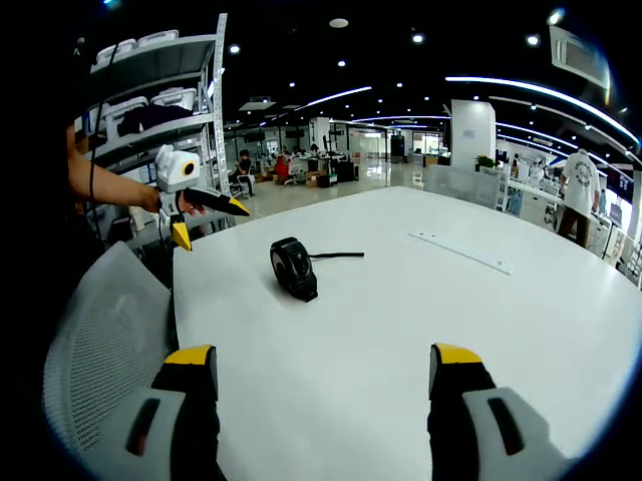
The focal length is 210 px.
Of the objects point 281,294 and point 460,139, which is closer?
point 281,294

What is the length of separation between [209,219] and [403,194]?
41.38 inches

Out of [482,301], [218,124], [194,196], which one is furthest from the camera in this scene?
[218,124]

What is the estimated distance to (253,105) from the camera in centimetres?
414.7

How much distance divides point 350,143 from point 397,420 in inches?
244.39

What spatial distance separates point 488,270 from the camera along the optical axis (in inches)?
14.56

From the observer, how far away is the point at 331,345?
0.257 metres

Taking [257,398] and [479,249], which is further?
[479,249]

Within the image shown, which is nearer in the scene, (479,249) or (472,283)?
(472,283)

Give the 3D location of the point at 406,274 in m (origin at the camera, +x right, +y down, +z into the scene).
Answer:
(0.157, 0.050, 0.389)

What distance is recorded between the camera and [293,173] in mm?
5018

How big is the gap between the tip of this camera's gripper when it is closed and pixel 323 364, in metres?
0.132

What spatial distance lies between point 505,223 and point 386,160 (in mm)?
5145

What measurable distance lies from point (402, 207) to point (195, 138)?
6.696 ft

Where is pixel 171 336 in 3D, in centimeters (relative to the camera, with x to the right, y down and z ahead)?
(-27.2, 15.6, 27.8)

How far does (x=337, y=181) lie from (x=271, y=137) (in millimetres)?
2449

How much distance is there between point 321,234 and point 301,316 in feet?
0.982

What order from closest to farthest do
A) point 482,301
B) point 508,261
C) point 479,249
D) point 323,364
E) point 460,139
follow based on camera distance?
point 323,364
point 482,301
point 508,261
point 479,249
point 460,139

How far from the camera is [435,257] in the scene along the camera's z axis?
1.440 ft

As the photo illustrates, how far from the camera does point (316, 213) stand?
74.1 cm

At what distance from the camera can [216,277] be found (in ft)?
1.343

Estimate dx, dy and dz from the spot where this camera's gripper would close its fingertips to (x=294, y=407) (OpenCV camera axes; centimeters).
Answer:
(-3.7, 10.8, 5.3)

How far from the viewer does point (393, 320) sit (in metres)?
0.288

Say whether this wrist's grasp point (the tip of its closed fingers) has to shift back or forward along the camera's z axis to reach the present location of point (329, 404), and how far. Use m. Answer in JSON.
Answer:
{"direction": "forward", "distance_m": 0.056}

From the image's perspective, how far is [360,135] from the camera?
5363 mm

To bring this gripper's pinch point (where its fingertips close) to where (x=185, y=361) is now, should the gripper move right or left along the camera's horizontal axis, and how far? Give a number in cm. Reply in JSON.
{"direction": "left", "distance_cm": 7.5}

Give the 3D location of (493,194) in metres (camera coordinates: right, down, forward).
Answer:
(0.863, -0.275, 0.822)
